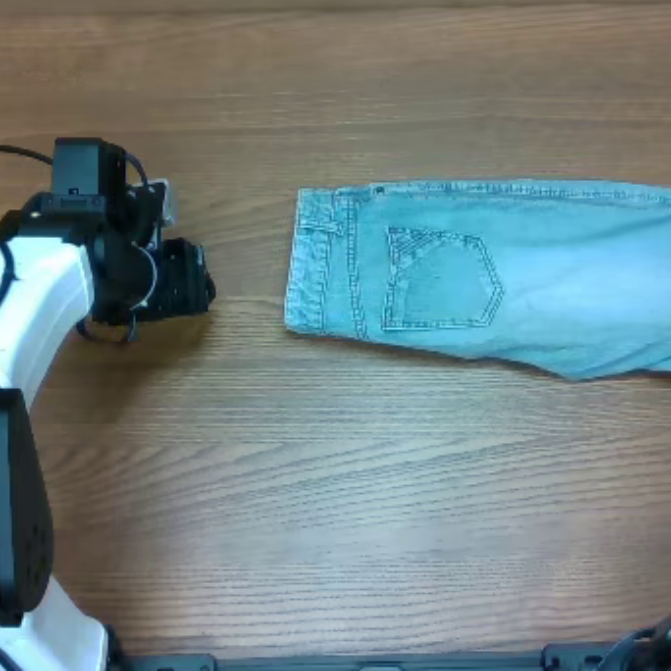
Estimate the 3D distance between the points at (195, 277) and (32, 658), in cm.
36.2
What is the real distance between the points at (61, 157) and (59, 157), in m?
0.002
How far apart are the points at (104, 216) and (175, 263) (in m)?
0.142
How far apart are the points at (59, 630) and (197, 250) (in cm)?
36.1
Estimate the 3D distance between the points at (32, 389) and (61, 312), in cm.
7.0
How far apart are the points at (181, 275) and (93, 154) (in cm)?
14.3
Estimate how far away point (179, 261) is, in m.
0.804
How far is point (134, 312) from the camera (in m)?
0.812
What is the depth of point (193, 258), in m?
0.830
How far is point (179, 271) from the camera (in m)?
0.803
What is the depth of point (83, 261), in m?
0.614
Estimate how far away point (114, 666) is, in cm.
69.3
